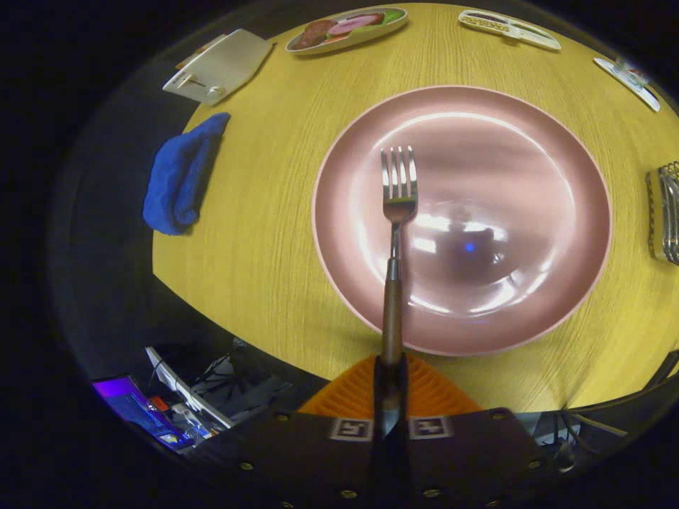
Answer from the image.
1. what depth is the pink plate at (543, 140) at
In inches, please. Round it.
4 in
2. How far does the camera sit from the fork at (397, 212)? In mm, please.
150 mm
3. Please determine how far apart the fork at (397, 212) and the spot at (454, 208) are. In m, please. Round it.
0.04 m
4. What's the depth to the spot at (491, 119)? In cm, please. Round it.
11 cm
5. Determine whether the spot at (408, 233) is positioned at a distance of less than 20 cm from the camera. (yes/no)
yes
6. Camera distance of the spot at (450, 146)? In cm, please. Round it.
13 cm
